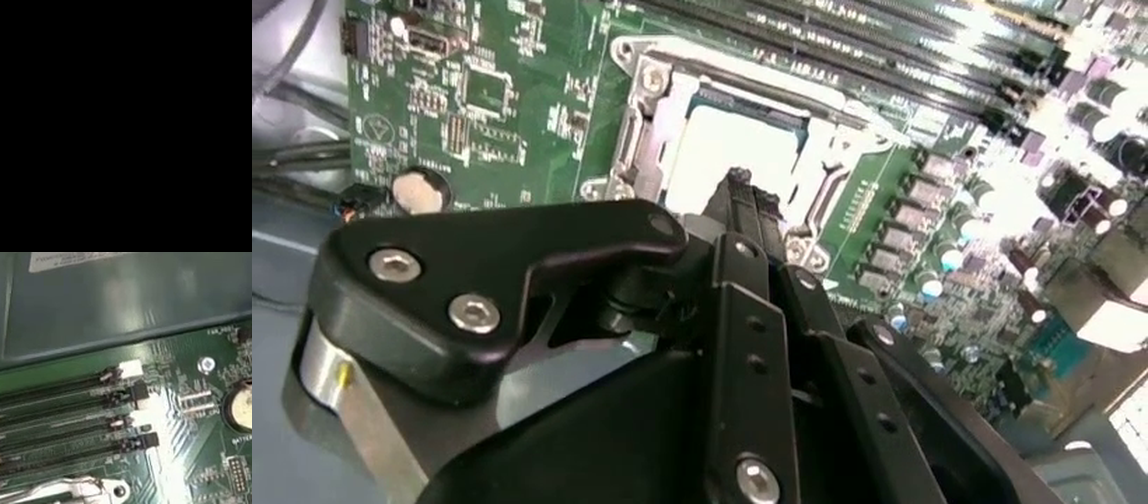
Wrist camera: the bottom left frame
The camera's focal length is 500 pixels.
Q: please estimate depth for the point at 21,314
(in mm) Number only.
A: 150
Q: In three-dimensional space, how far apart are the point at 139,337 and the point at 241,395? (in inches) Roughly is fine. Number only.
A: 2
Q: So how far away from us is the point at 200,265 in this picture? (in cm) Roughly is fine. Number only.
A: 15
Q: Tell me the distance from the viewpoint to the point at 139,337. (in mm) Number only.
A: 227
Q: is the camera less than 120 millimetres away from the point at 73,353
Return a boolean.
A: false
